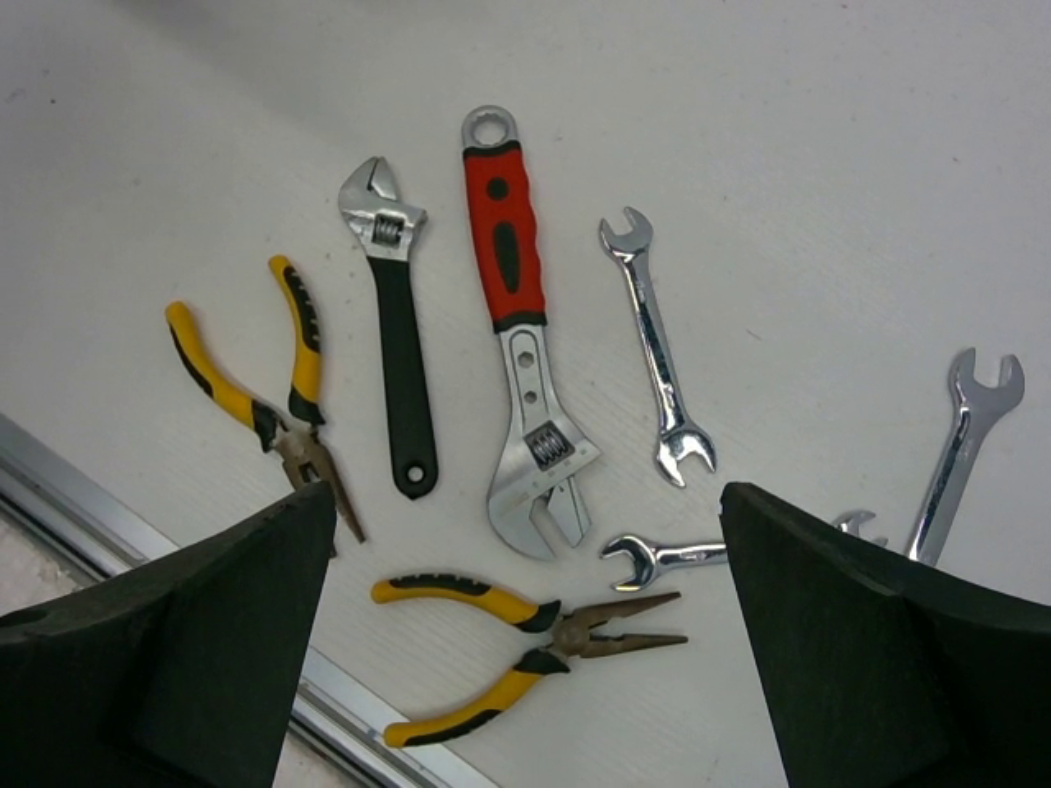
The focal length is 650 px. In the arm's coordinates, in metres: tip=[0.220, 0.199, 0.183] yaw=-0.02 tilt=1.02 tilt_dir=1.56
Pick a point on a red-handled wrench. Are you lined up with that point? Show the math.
Red-handled wrench: at (546, 450)
Spot straight below the gripper: (531, 510)
Offset right in the picture ≈ 0.008 m
Offset up in the picture ≈ 0.030 m
Picture right, in the arm's axes = (cos(yaw), sin(yaw)) = (cos(-0.02), sin(-0.02)) = (1.000, -0.020)
Picture up, in the arm's axes = (-sin(yaw), cos(yaw)) = (0.020, 1.000)
Move = offset right × picture right + offset up × picture up = 0.008 × (1.000, -0.020) + 0.030 × (0.020, 1.000) = (0.009, 0.030) m
Goal = tip + move = (0.220, 0.199) + (0.009, 0.030) = (0.229, 0.229) m
Distance to move = √(0.009² + 0.030²) = 0.031 m
Lined up (within 0.02 m)? 0.031 ≥ 0.02, so no
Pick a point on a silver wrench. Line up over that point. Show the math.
Silver wrench: at (680, 439)
Spot straight below the gripper: (531, 510)
Offset right in the picture ≈ 0.080 m
Offset up in the picture ≈ 0.037 m
Picture right, in the arm's axes = (cos(yaw), sin(yaw)) = (cos(-0.02), sin(-0.02)) = (1.000, -0.020)
Picture up, in the arm's axes = (-sin(yaw), cos(yaw)) = (0.020, 1.000)
Move = offset right × picture right + offset up × picture up = 0.080 × (1.000, -0.020) + 0.037 × (0.020, 1.000) = (0.081, 0.035) m
Goal = tip + move = (0.220, 0.199) + (0.081, 0.035) = (0.301, 0.234) m
Distance to move = √(0.081² + 0.035²) = 0.088 m
Lined up to begin with (within 0.02 m)? 0.088 ≥ 0.02, so no
